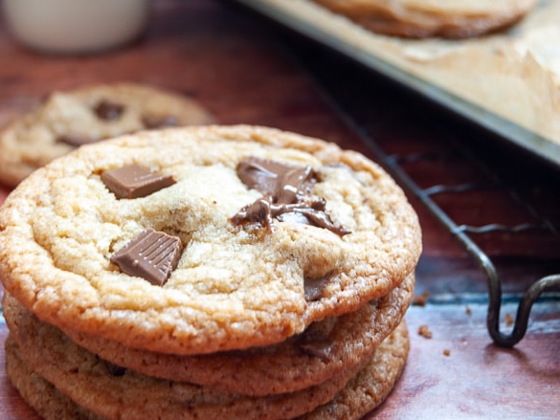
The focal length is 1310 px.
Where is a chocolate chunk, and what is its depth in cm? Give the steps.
Pixel: (281, 195)
Opposite edges: (237, 174), (347, 230)
Span in the image = √((347 - 237)² + (230 - 174)²) = 123 px
Real span ≈ 3.3 cm
Distance from the camera = focal length · real span / span in the image = 1310 · 3.3 / 123 = 35.1 cm
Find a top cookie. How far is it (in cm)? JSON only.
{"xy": [203, 236], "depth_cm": 33.5}
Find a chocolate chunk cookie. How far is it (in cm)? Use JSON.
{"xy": [83, 124], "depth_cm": 44.5}
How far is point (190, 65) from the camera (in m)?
0.524
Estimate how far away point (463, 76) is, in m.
0.427
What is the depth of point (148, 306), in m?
0.310
